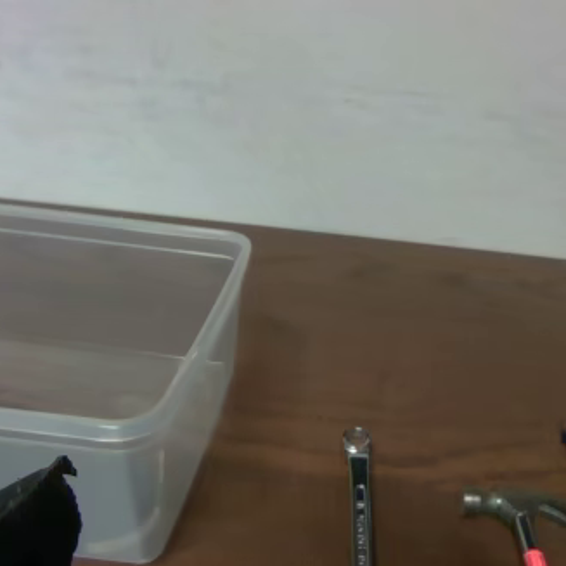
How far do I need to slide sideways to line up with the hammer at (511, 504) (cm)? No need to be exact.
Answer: right by 9 cm
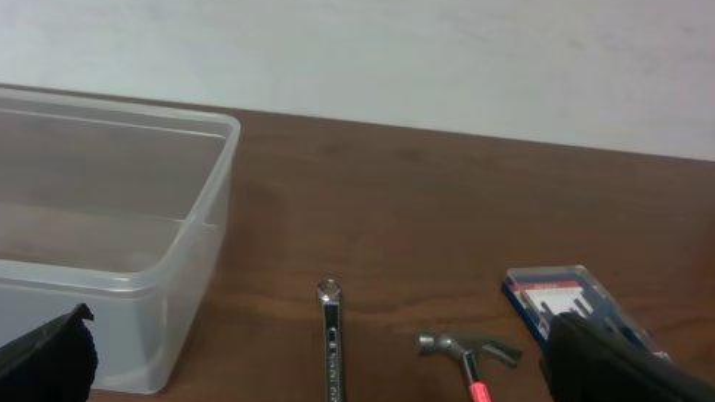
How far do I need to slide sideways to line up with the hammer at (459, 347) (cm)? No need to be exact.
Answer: right by 9 cm
